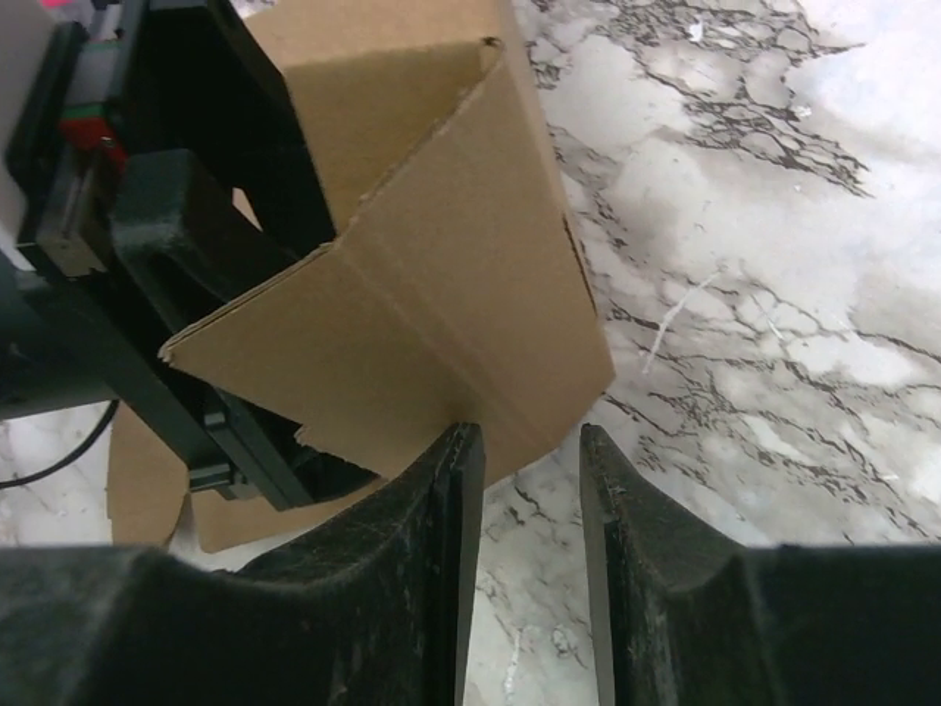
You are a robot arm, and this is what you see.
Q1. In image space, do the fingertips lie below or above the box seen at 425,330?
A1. Below.

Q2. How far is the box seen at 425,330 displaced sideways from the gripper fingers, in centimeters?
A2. 2 cm left.

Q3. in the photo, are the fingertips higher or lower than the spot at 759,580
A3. Higher.

